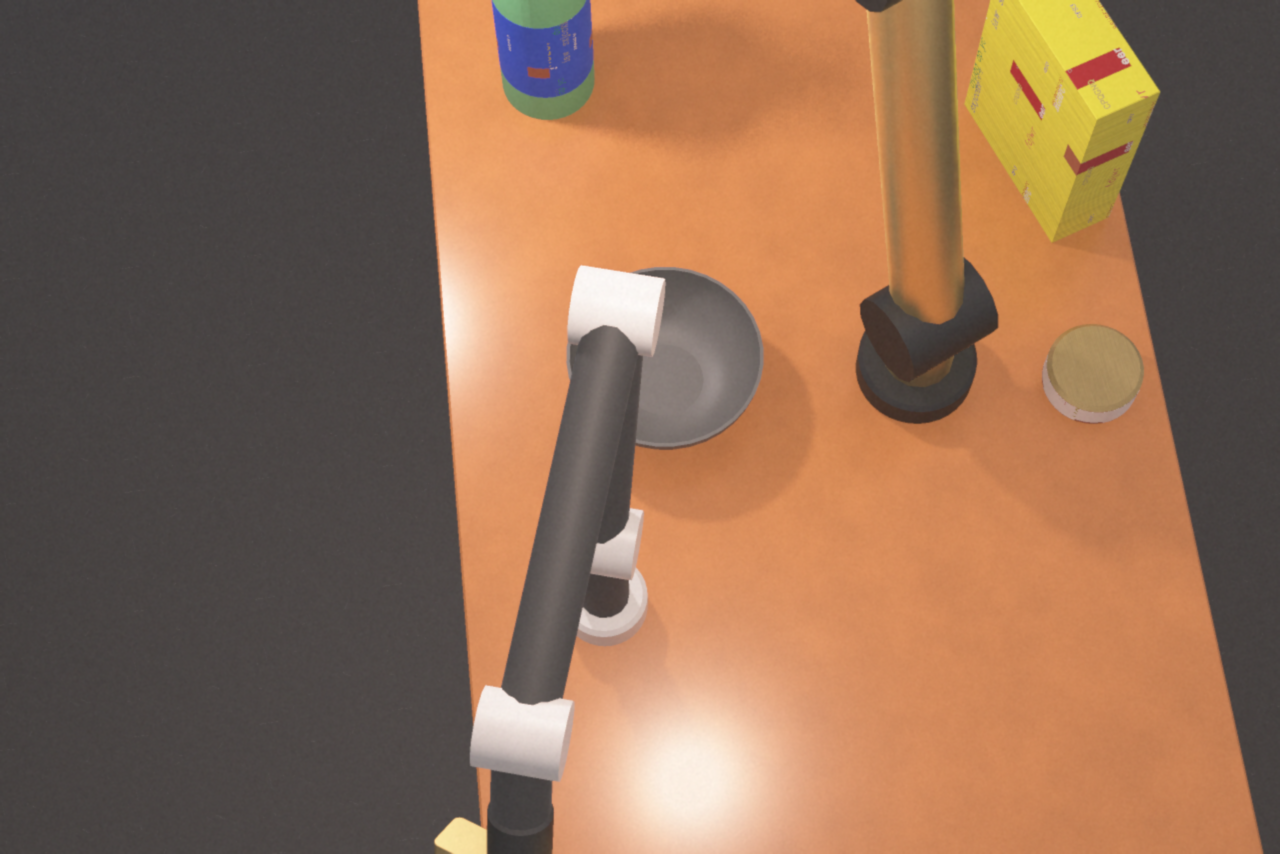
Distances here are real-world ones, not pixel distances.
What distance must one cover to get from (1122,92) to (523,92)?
21.64 inches

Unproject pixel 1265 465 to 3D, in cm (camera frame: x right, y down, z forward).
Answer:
(84.4, 5.2, 286.9)

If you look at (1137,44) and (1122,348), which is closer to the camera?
(1122,348)

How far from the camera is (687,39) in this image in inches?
80.12

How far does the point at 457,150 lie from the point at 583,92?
13.0 centimetres

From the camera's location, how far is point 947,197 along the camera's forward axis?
1635 mm

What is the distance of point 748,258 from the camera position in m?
1.95

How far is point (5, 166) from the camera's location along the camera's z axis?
10.055 feet

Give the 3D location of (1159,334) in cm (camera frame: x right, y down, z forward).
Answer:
(72.0, -12.8, 294.5)

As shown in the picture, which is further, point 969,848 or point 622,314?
point 969,848

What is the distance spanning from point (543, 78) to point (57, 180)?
134.9cm

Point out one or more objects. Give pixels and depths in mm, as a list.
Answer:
- box [1060,106]: 1801 mm

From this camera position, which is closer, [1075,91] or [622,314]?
[622,314]

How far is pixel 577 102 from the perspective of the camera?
1.99m

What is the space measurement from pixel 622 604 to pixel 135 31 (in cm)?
173.0

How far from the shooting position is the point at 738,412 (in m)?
1.82

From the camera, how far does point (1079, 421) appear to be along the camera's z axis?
187.3 cm

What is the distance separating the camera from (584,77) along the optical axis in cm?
196.8
